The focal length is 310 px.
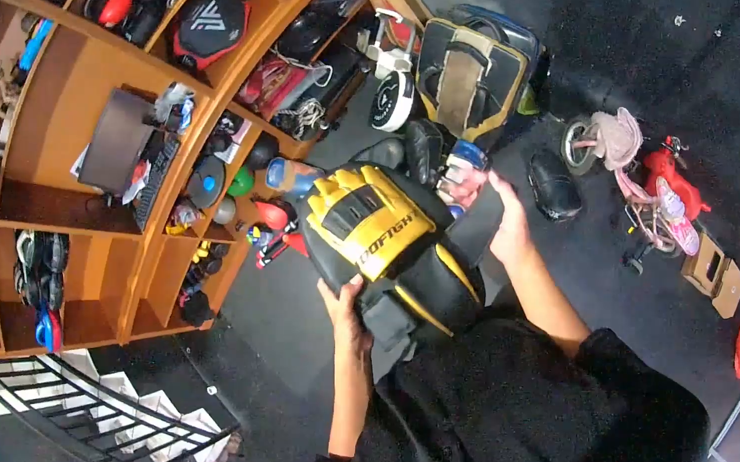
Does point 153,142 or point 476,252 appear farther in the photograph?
point 153,142

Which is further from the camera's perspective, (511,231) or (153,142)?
(153,142)

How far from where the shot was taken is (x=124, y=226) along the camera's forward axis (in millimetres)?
1115

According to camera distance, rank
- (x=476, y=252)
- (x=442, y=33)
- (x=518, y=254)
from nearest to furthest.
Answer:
(x=518, y=254), (x=476, y=252), (x=442, y=33)

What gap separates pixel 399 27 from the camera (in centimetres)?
139.9

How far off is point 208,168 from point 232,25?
30.56 inches

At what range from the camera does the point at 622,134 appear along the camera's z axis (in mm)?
664

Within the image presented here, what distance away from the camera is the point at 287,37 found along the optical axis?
52.54 inches

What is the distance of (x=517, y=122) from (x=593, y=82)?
1.685 ft

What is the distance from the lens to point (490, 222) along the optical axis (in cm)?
44.6

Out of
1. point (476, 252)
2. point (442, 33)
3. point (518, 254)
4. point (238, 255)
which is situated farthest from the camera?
point (238, 255)

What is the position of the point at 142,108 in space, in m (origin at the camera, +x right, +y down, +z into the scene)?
(-1.004, -0.551, 1.001)

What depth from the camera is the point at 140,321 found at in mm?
1327

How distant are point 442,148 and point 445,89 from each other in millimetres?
283

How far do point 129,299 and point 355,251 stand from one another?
138.9 cm

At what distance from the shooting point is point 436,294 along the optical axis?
476 mm

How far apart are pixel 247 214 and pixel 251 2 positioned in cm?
118.7

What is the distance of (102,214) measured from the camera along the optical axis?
1.135 meters

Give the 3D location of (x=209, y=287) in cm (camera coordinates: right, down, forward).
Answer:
(-105.5, 36.2, 179.9)

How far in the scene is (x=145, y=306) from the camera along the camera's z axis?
1.363 m

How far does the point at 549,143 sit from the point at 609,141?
2.279 ft

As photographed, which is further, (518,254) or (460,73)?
(460,73)

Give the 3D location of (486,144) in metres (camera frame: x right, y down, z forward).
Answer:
(0.561, -0.424, 1.372)
